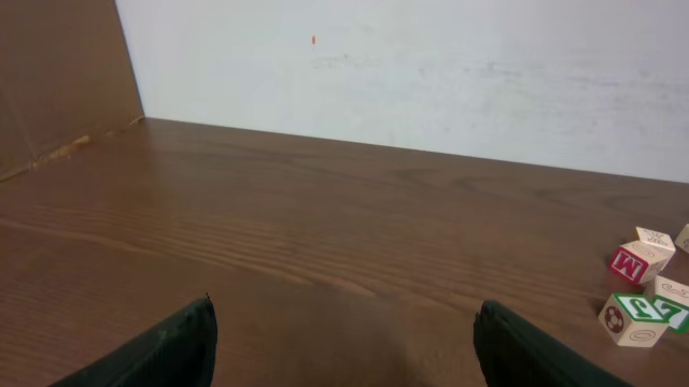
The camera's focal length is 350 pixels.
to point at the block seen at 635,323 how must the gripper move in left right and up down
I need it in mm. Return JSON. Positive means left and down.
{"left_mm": -228, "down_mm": 139}
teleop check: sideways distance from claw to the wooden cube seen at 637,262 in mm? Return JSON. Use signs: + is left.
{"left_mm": -284}
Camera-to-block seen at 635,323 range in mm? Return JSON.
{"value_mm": 273}
